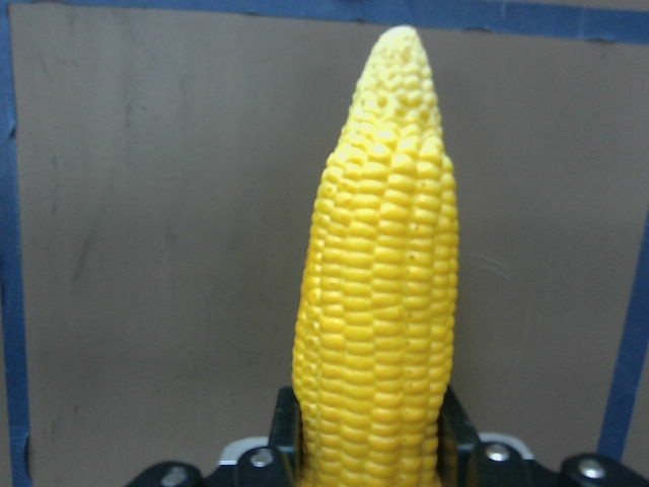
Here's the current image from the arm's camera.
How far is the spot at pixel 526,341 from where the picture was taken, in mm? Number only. 171
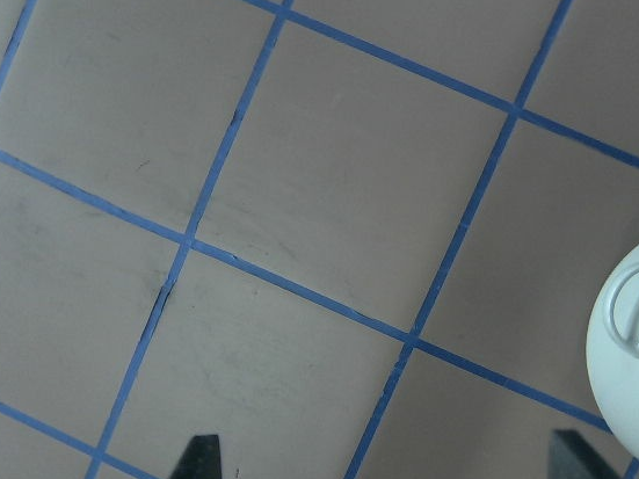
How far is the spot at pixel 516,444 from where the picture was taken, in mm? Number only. 502
